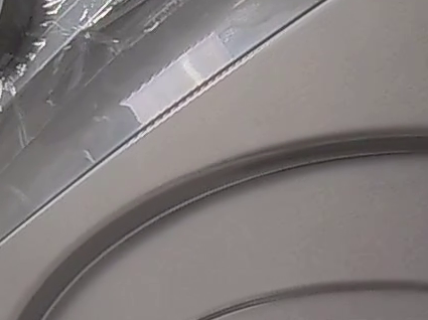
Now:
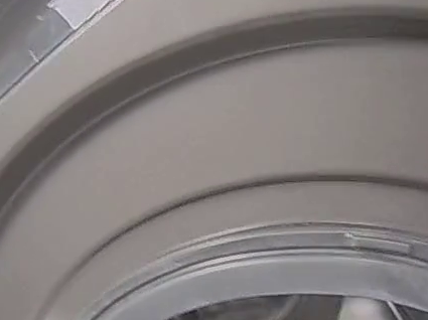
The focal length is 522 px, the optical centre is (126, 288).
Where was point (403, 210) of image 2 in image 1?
out of view
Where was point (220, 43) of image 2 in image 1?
[282, 155]
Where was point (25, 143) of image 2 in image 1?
[80, 242]
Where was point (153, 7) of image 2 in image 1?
[214, 117]
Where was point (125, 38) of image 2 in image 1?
[184, 147]
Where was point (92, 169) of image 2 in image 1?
[147, 268]
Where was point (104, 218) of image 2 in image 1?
[159, 315]
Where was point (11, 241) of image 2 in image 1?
out of view
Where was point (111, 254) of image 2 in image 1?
out of view
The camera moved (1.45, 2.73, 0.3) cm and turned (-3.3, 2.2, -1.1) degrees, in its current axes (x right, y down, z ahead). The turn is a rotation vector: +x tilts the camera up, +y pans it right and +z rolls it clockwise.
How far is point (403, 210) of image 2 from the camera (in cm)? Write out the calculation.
Same point in image 1: out of view, so can't triangulate
Estimated depth: about 15.3 cm
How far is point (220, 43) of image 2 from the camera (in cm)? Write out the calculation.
Same point in image 1: (282, 155)
Lens distortion: too large to triangulate
Estimated depth: about 15.5 cm
